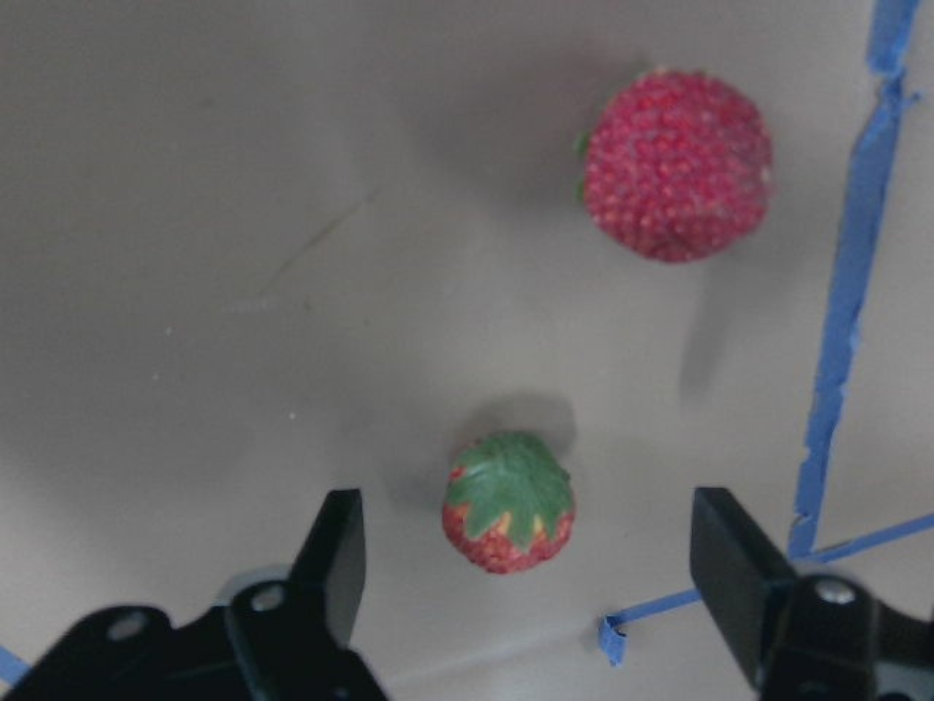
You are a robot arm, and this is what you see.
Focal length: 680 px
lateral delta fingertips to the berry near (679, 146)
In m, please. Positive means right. 0.020
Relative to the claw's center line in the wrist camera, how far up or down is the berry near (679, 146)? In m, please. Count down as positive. -0.079
